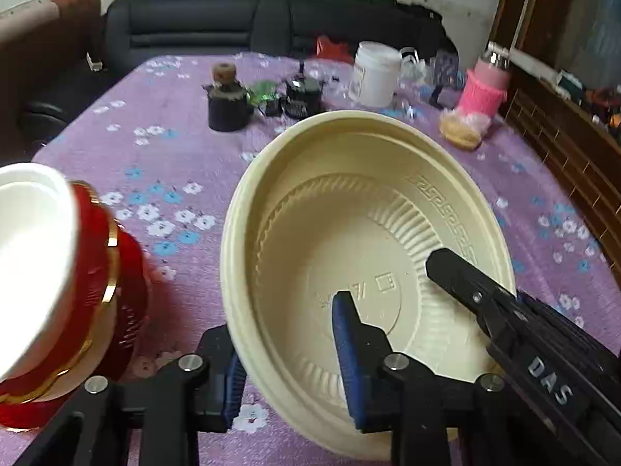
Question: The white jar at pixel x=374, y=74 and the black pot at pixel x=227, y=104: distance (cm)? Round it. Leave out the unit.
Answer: 27

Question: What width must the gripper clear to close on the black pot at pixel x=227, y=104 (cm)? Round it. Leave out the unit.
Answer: 6

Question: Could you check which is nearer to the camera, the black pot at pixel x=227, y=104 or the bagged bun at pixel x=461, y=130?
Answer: black pot

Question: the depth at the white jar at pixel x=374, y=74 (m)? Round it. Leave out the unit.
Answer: 0.50

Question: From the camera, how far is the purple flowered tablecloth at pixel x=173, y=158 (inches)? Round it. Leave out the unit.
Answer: 15

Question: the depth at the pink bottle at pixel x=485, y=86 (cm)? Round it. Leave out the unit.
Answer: 48

